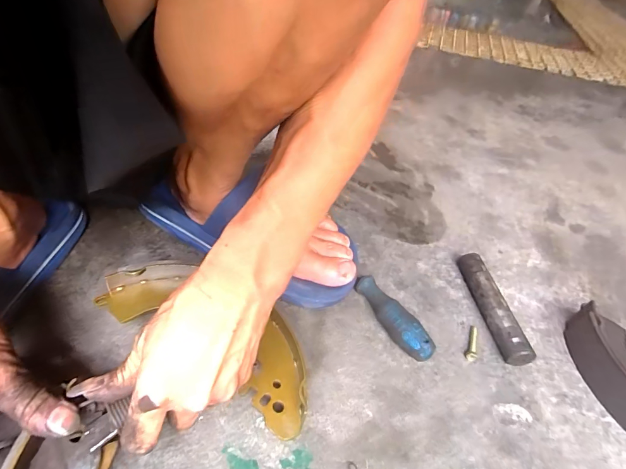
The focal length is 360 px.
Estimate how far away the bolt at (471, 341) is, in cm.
35.2
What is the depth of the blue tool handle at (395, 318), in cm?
35.0
